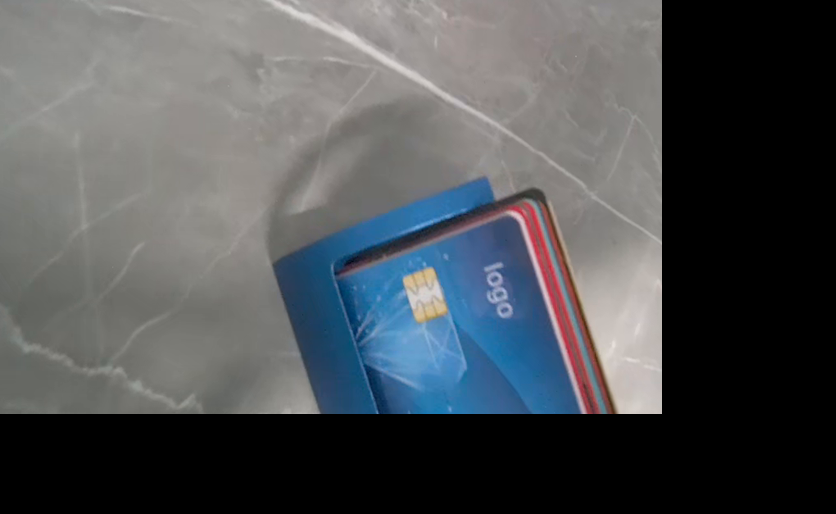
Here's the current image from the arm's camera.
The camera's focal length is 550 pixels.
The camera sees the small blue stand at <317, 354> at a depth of 14.6 centimetres.
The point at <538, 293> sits 11.9 centimetres from the camera.
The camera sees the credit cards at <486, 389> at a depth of 12.4 centimetres.
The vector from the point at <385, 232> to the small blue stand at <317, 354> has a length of 3.7 centimetres.
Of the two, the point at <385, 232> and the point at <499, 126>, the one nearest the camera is the point at <385, 232>.
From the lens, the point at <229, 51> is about 16.5 centimetres away.
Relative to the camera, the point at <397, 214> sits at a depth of 13.5 centimetres.
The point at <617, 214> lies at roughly 21.5 centimetres from the camera.
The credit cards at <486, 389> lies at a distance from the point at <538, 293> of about 2.5 centimetres.
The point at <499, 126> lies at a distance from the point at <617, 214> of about 6.5 centimetres.
